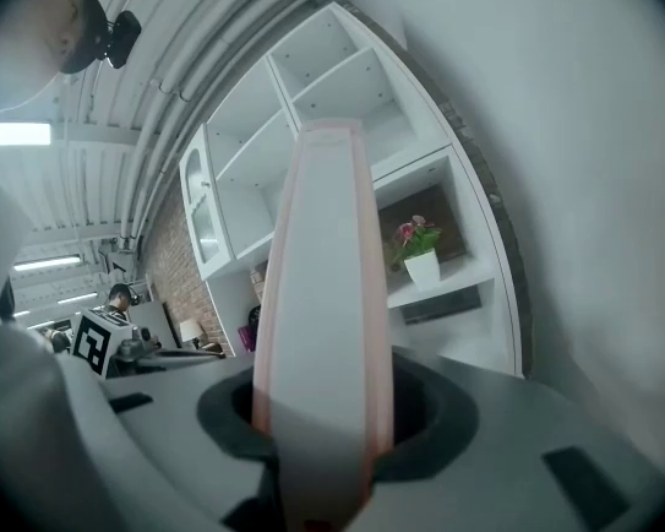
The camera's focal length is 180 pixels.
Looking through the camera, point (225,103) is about 0.531 meters away.
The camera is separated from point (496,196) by 0.458 meters.
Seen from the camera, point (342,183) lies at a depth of 0.091 meters.
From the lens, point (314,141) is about 0.101 meters away.
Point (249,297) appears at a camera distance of 0.910 meters.
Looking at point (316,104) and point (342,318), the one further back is point (316,104).
